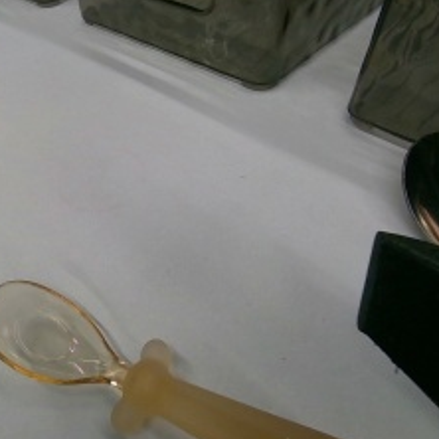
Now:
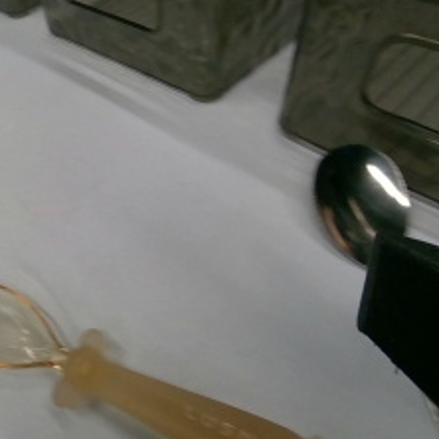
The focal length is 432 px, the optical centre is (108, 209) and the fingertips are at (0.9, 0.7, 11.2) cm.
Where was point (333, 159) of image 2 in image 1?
[431, 147]
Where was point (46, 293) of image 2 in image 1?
[96, 298]
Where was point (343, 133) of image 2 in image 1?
[429, 119]
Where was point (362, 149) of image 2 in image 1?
out of view
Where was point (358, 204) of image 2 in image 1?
out of view
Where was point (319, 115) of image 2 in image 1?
[401, 99]
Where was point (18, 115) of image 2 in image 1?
[53, 104]
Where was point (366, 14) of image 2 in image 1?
out of view
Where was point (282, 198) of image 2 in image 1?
[362, 194]
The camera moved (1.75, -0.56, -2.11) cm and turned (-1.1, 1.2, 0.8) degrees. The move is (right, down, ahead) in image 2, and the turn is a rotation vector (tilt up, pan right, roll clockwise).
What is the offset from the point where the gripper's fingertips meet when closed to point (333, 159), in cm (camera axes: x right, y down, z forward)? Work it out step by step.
Match in image 1: (431, 147)
Lens distortion: small
With the camera's turn undone = (431, 147) rotated by (1.1, -1.2, -0.8) degrees = (417, 135)
Shift in x = 417 - 333 = 84 px
Pixels from centre = 417 - 108 = 309 px
Depth = (focal length × move right - pixels from centre × move ahead) / shift = (432 × 1.75 - 309 × (-2.11)) / 84 = (756 - (-651.99)) / 84 = 1407.99 / 84 = 16.8 cm
Right of the camera = (x - centre x) × depth / focal length = (333 - 108) × 16.8 / 432 = 8.8 cm
Down from the camera = (y - centre y) × depth / focal length = (159 - 209) × 16.8 / 432 = -1.9 cm
From the fingertips = (right, down, depth) - fingertips = (8.8, -1.9, 16.8) - (0.9, 0.7, 11.2) = (7.9, -2.6, 5.6) cm
Would closing now pinch that exact spot? no
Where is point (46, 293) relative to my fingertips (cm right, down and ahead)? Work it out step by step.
Match in image 1: (96, 298)
Lens distortion: small
With the camera's turn undone = (96, 298) rotated by (1.1, -1.2, -0.8) degrees = (88, 290)
Shift in x = 88 - 46 = 42 px
Pixels from centre = 88 - 108 = -20 px
Depth = (focal length × move right - pixels from centre × move ahead) / shift = (432 × 1.75 - (-20) × (-2.11)) / 42 = (756 - 42.2) / 42 = 713.8 / 42 = 17.0 cm
Right of the camera = (x - centre x) × depth / focal length = (46 - 108) × 17.0 / 432 = -2.4 cm
Down from the camera = (y - centre y) × depth / focal length = (293 - 209) × 17.0 / 432 = 3.3 cm
From the fingertips = (right, down, depth) - fingertips = (-2.4, 3.3, 17.0) - (0.9, 0.7, 11.2) = (-3.3, 2.6, 5.8) cm
Would closing now pinch that exact spot? no
